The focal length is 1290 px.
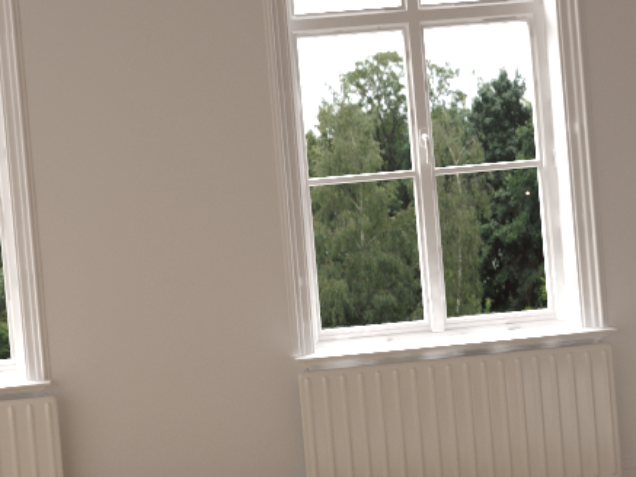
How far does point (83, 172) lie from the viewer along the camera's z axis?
15.8ft

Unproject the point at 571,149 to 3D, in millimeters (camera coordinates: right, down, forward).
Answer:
(981, -351, 5158)

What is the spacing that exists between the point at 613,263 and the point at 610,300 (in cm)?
14

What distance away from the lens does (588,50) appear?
512cm

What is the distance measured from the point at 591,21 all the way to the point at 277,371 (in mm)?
1826

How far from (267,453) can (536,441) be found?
103 centimetres

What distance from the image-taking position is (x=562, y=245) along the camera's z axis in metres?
5.31

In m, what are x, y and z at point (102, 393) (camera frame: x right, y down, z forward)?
(-0.82, 0.59, 4.85)

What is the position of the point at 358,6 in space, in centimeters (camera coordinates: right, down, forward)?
(16, -93, 518)

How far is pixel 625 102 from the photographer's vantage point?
5.16 m

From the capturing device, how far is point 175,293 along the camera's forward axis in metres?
4.88

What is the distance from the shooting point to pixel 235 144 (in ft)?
16.1

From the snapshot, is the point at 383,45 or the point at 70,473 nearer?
the point at 70,473

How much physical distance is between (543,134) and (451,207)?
468 mm

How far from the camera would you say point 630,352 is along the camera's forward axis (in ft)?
17.1

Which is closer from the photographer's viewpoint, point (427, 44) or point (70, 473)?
point (70, 473)

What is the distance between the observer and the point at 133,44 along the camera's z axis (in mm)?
4821

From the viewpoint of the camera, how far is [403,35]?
17.0ft

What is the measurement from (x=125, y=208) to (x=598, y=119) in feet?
6.13

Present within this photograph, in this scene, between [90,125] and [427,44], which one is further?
[427,44]

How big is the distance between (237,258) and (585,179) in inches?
54.9
